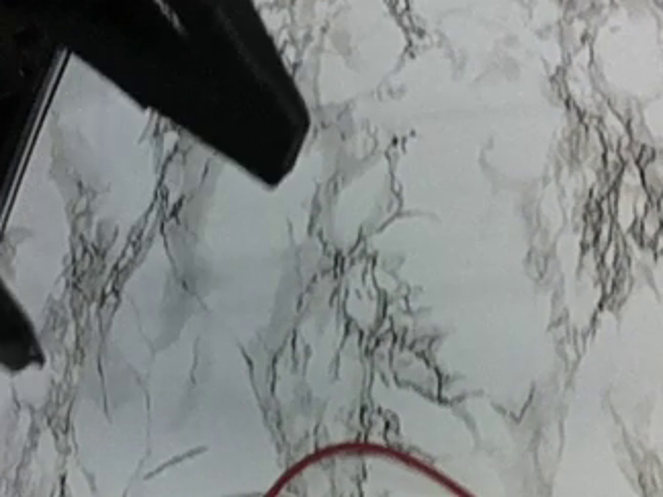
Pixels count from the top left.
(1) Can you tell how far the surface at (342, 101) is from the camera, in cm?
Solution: 37.5cm
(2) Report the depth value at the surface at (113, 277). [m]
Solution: 0.328m
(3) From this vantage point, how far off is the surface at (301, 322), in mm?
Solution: 294mm
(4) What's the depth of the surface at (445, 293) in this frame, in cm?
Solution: 29.1cm
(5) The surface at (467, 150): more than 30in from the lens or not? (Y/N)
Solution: N
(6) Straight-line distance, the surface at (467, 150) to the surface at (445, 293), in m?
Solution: 0.083m
